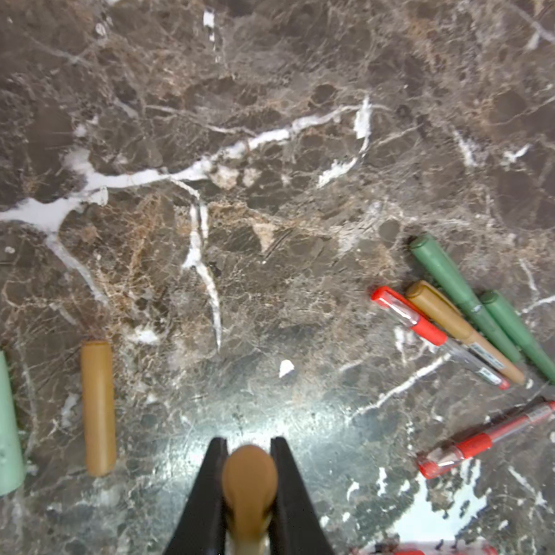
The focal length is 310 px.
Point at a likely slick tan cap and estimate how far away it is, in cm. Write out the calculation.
Pixel: (249, 480)
Endpoints: (224, 499), (275, 499)
Size in pixels = 275 − 224 = 51 px
True size ≈ 1.1 cm
Depth = focal length × true size / size in pixels = 310 × 1.1 / 51 = 6.7 cm
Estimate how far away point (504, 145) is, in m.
0.22
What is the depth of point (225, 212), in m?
0.16
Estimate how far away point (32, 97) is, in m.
0.13
